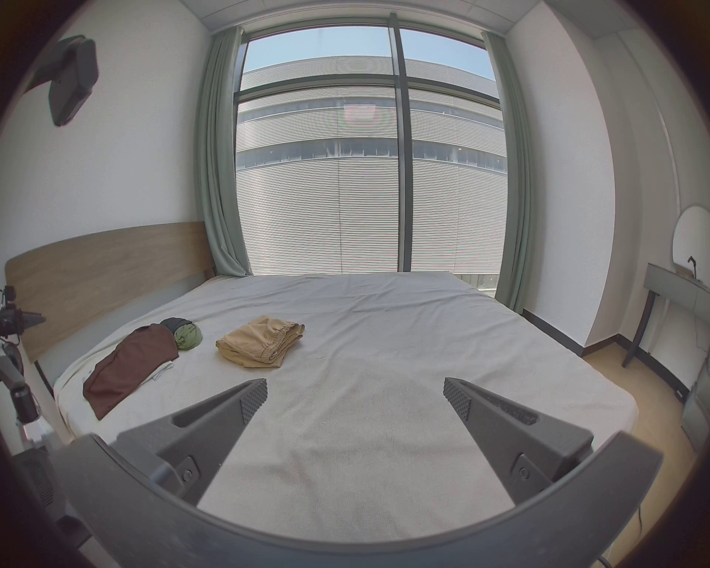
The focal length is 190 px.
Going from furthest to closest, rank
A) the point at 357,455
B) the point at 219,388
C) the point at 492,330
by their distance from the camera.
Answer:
the point at 492,330 → the point at 219,388 → the point at 357,455

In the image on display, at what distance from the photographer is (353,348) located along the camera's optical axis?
1.875ft

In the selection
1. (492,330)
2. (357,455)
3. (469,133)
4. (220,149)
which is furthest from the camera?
(469,133)

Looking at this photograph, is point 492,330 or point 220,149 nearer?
point 492,330

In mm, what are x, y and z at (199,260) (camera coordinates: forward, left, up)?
(1249, 1210, 190)

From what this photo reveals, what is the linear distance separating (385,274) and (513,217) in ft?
3.93

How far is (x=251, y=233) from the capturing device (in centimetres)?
144.8

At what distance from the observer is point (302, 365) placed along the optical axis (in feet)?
1.64

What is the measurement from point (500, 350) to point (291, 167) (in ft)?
5.65

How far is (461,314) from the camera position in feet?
2.49

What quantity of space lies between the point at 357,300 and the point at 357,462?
2.384ft

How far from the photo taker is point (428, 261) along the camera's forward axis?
1.53m

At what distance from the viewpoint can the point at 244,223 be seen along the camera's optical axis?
4.659 ft

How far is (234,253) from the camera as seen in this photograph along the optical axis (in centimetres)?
138.4

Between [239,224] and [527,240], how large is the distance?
2.37m

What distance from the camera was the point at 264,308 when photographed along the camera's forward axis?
85.7cm

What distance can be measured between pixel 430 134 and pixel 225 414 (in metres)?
1.88

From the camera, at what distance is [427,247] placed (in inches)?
59.07

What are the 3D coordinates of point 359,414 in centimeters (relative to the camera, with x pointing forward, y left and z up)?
(35.0, -1.1, -26.6)

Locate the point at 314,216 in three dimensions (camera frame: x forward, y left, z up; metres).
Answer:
(1.471, 0.317, 0.549)

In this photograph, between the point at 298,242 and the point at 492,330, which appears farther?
the point at 298,242

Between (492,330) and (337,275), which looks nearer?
(492,330)

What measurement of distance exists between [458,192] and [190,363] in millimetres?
1945
